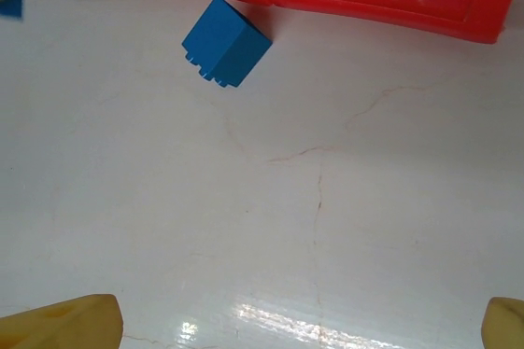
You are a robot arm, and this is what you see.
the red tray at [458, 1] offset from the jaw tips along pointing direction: 4.4 inches
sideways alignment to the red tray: 2.7 inches right
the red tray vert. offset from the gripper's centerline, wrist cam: 2.8 inches up
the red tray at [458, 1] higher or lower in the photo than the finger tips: higher
